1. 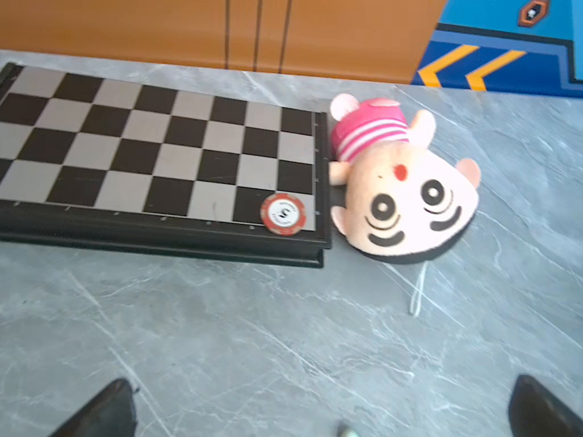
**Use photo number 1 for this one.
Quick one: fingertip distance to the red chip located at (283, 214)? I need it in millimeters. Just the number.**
243

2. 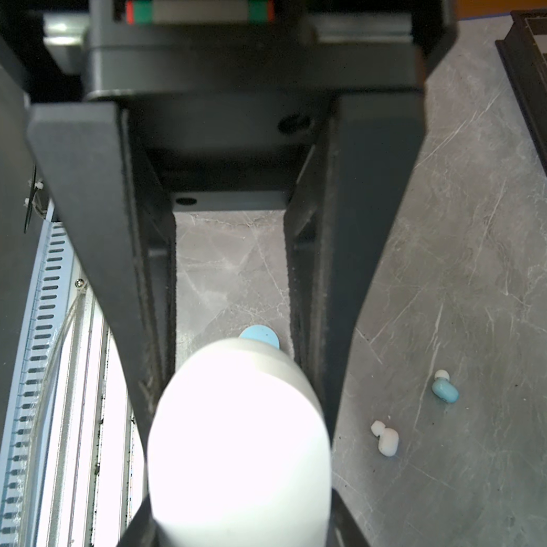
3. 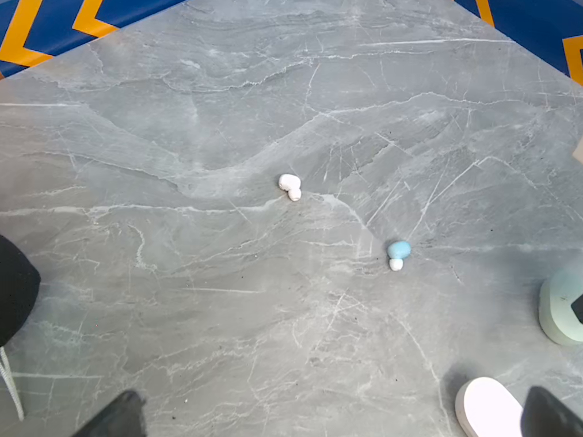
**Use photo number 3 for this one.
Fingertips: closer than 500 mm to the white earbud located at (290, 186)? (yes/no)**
yes

